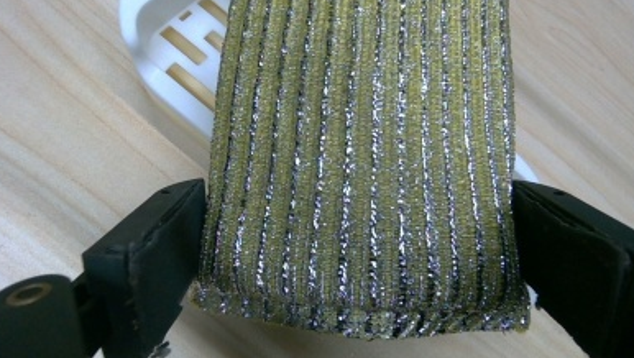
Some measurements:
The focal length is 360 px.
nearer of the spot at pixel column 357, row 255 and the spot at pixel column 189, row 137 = spot at pixel column 357, row 255
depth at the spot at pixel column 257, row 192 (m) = 0.085
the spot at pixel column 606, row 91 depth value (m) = 0.184
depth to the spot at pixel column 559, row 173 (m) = 0.164
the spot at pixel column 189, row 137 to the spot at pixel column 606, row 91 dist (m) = 0.209
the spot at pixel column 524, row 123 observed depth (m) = 0.166
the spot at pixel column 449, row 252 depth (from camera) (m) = 0.080
